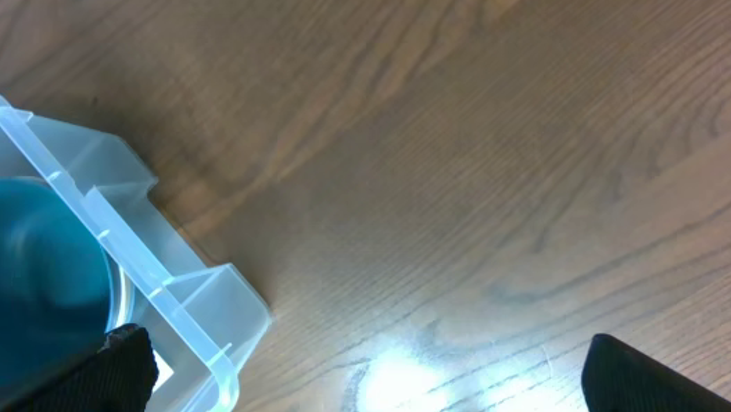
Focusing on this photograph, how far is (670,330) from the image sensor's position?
365 millimetres

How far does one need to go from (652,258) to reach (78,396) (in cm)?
40.1

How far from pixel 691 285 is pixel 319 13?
1.238 ft

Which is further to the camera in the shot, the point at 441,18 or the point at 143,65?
the point at 143,65

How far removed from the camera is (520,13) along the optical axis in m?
0.359

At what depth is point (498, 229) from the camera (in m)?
0.377

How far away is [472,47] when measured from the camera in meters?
0.367

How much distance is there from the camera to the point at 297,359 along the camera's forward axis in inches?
16.33

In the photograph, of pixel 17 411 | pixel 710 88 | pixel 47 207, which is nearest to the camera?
pixel 17 411

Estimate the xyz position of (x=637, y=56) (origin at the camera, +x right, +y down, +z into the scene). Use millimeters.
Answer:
(212, -117, 349)

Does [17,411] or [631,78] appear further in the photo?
[631,78]

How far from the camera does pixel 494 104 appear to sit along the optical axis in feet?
1.208

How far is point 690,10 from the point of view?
0.341m

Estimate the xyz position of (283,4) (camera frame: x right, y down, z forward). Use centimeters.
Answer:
(-7.1, -17.4, 38.5)

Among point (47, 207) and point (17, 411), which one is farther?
point (47, 207)

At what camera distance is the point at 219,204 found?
1.349ft

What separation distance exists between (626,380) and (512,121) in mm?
315

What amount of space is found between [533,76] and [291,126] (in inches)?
8.09

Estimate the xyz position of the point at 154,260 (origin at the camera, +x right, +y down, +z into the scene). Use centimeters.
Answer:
(-14.4, 3.7, 30.6)

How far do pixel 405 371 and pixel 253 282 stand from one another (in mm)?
159

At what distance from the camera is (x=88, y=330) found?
0.406 metres

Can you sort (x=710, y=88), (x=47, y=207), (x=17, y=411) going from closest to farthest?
(x=17, y=411)
(x=710, y=88)
(x=47, y=207)

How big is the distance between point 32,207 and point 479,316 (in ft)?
1.288
